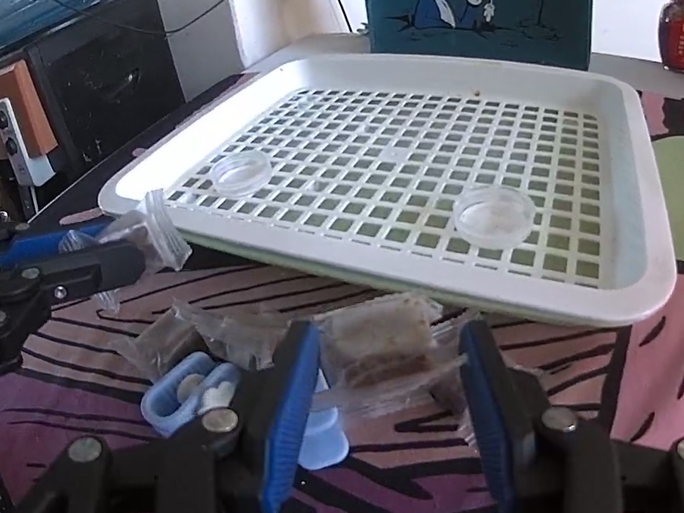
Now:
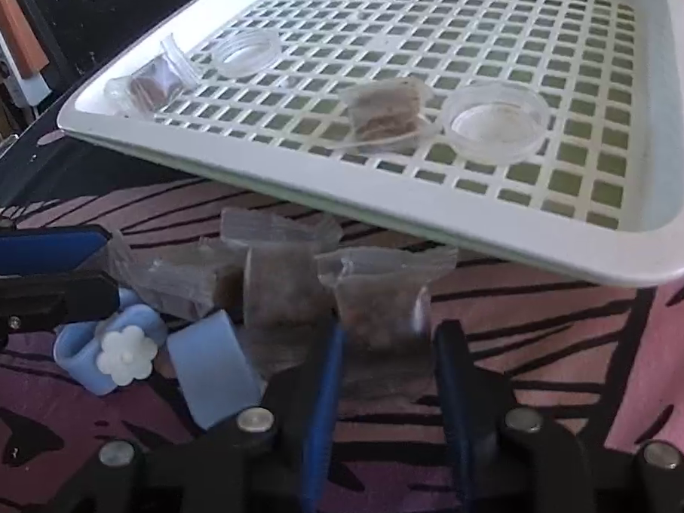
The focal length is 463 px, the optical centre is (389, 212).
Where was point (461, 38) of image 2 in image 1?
[457, 150]
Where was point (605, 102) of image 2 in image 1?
[579, 199]
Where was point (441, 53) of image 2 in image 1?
[443, 164]
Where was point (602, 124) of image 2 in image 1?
[578, 217]
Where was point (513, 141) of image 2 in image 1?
[511, 230]
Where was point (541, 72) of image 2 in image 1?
[526, 178]
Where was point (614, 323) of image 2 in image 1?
[602, 360]
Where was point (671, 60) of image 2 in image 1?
[630, 162]
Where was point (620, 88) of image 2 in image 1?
[590, 187]
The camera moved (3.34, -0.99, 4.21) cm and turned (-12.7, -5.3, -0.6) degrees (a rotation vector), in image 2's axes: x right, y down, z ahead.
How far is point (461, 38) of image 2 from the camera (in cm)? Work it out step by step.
In image 1: (457, 150)
Lens distortion: too large to triangulate
Depth by eye ≈ 23.3 cm
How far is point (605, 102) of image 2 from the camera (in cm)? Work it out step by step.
In image 1: (579, 199)
Lens distortion: too large to triangulate
Depth by eye ≈ 18.2 cm
